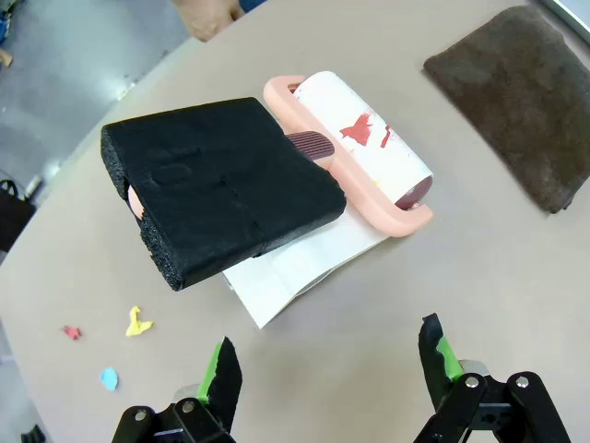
Q: Please estimate how far the spot at pixel (359, 263) lies from the pink-framed lint roller @ (363, 149). Answer in millimeters.
A: Approx. 86 millimeters
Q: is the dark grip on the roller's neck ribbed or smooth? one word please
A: ribbed
Q: camera to the pink-framed lint roller @ (363, 149) distance pls
Answer in millimeters.
A: Approx. 190 millimeters
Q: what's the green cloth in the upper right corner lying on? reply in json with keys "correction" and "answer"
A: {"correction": "the cloth in the upper right is brown, not green", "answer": "the table"}
Q: What is the Euclidean distance between the white sheet @ (305, 273) and the black foam block @ (226, 207)? Answer in millimeters.
A: Approx. 54 millimeters
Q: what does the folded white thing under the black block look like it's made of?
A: paper, by the look of it
